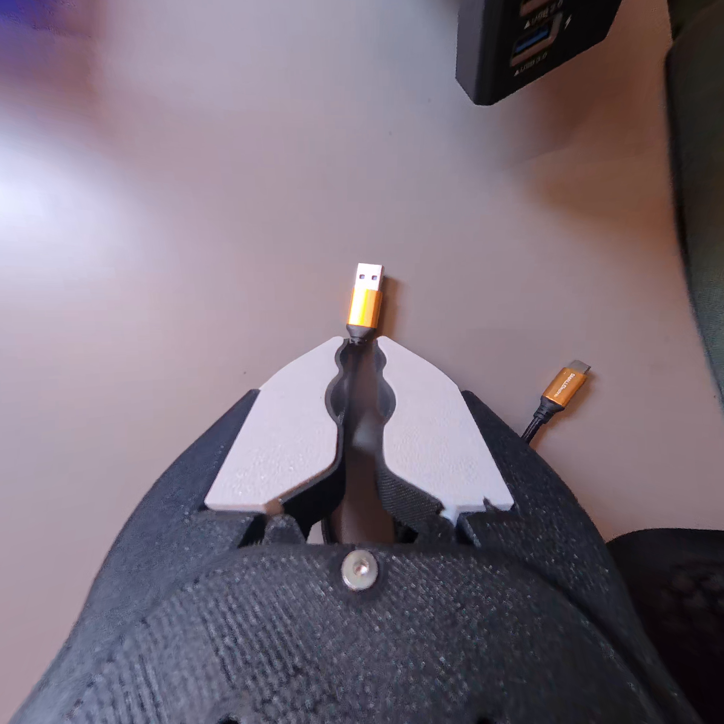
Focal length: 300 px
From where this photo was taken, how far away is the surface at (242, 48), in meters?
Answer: It's roughly 0.138 meters from the lens.
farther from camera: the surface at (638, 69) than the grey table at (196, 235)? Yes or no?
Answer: yes
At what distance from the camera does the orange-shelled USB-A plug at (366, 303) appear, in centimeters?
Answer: I'd say 13.7 centimeters.
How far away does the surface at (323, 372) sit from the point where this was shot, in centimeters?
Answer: The depth is 10.3 centimeters.
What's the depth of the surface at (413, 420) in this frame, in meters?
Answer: Around 0.084 meters.
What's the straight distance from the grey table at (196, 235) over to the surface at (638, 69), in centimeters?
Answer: Somewhere around 25.6 centimeters.
